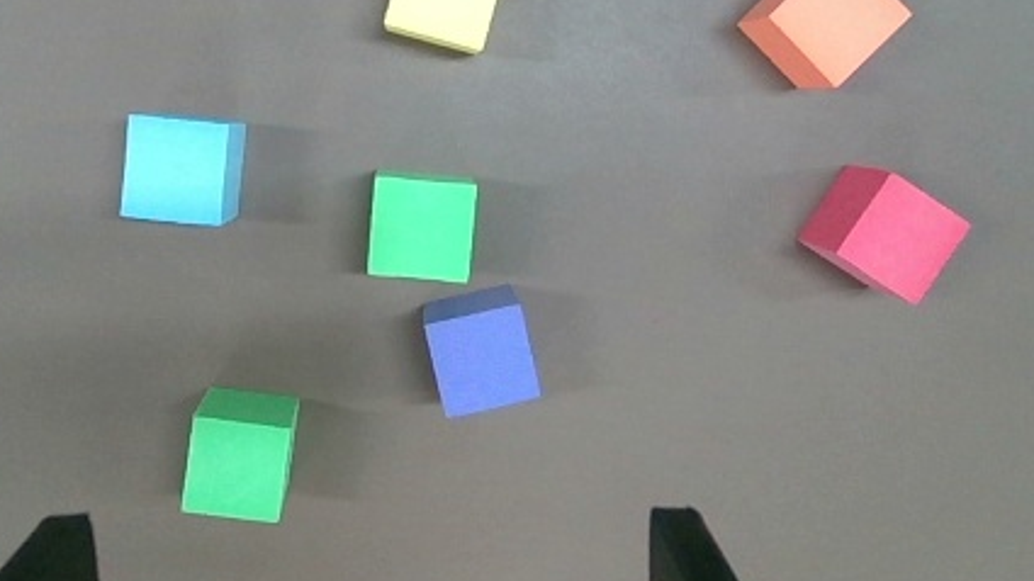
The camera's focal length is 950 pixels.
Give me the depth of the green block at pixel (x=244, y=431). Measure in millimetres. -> About 566 millimetres
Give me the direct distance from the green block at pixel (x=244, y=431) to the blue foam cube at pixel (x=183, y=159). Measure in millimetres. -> About 168 millimetres
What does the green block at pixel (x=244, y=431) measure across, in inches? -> About 2.4 inches
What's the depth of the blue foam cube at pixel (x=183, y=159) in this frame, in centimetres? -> About 54.7 centimetres
